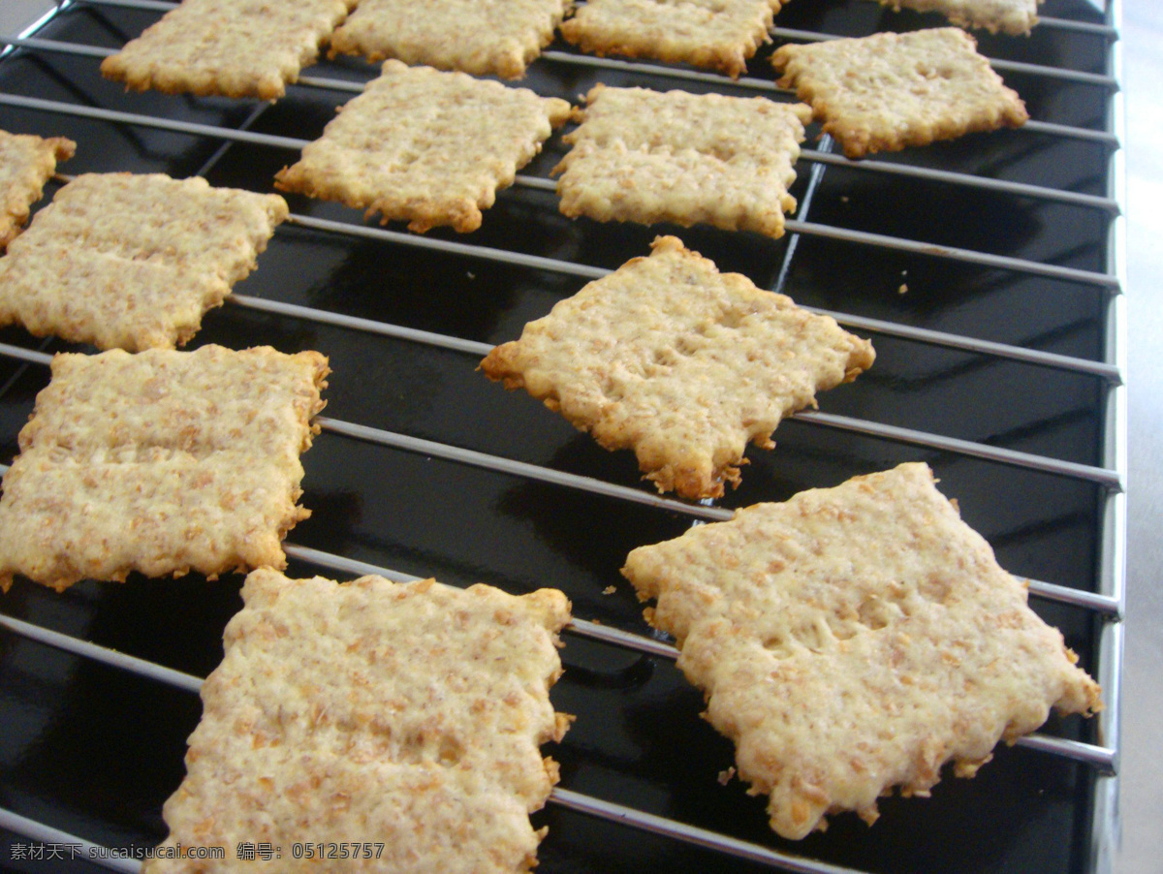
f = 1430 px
Edge to edge, the square biscuit at pixel x=856, y=641 spans 51 mm.
From the lens, the square biscuit at pixel x=856, y=641 is about 192 mm away.
